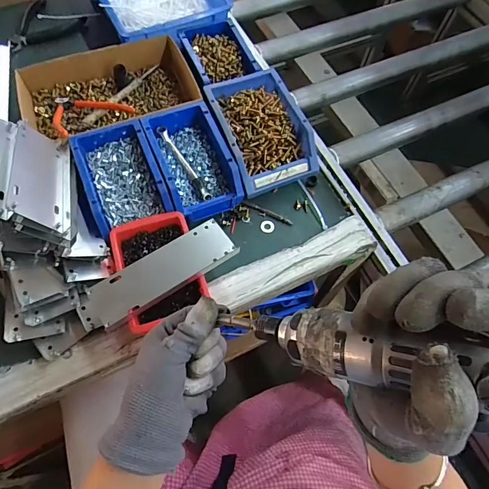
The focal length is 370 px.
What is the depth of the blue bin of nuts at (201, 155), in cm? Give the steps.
Opposite edges: (173, 108), (218, 214)
True span ≈ 17.1 cm
Span in the image = √((218 − 173)² + (214 − 108)²) = 115 px
Distance = focal length × true span ÷ span in the image = 370 × 17.1 ÷ 115 = 55.0 cm
